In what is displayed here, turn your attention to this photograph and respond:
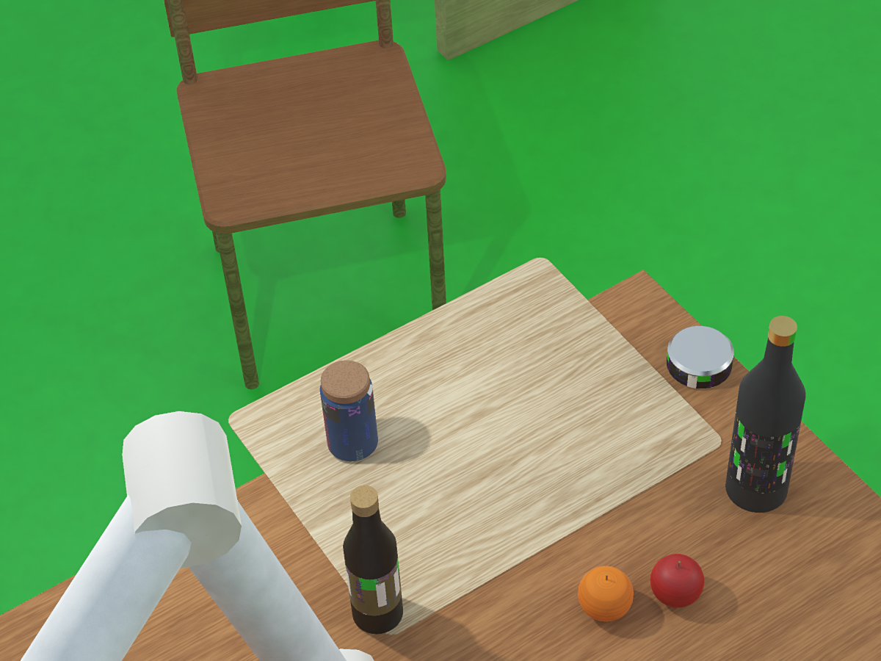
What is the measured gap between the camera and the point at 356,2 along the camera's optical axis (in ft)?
10.746

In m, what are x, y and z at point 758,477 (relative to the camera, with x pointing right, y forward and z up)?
(0.378, 2.081, -0.175)

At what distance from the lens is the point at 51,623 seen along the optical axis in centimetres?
140.4

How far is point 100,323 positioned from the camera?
3537 mm

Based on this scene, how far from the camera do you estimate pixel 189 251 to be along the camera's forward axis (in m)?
3.661

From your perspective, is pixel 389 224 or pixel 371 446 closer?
pixel 371 446

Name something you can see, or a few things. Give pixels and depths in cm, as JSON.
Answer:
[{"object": "can", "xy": [700, 357], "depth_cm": 225.3}, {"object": "jar", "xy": [349, 410], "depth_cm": 212.2}]

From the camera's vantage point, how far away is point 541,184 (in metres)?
3.752

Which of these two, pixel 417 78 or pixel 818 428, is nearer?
pixel 818 428

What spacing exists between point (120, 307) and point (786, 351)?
1.923 meters

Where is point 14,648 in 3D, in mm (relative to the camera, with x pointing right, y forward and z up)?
(-497, 2047, -371)

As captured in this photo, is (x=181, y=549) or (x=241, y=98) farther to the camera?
(x=241, y=98)

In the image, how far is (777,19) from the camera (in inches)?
160.79

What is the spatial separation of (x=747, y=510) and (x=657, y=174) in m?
1.718

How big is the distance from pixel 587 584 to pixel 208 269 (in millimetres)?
1787

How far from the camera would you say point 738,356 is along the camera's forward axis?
341.7 cm

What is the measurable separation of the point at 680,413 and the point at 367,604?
1.647 feet

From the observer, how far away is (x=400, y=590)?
201.5cm
